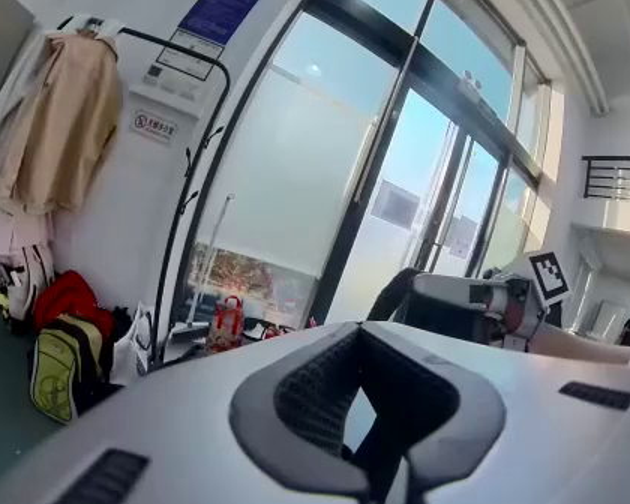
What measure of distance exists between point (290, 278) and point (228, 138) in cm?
106.1

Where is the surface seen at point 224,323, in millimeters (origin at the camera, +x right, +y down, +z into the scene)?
(-555, 438, 1377)

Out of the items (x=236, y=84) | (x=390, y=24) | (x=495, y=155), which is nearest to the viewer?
(x=236, y=84)

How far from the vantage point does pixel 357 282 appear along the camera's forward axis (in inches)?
72.84

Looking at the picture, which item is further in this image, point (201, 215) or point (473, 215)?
point (473, 215)

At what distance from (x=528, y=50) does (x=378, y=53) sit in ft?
10.267

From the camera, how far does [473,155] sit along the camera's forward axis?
1.822 m

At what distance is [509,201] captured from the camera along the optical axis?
212.1 centimetres

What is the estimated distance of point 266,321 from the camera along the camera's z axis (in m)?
1.727

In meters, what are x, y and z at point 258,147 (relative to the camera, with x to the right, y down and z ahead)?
(-0.398, -0.686, 1.426)

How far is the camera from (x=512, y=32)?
1.564 m

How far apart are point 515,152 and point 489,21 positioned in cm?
193.6

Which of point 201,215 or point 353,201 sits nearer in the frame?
point 201,215

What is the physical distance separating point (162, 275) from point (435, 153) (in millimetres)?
2183

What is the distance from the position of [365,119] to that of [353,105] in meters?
0.144

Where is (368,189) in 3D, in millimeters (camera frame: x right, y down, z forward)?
(397, -469, 1629)

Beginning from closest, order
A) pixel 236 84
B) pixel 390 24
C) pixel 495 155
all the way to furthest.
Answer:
pixel 236 84
pixel 390 24
pixel 495 155

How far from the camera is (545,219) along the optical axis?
6.845 feet

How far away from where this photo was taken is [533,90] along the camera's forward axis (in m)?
1.933

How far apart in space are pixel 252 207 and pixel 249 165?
0.282m

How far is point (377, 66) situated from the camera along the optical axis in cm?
145.4

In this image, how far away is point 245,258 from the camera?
1664 mm

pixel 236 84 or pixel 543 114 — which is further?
pixel 543 114
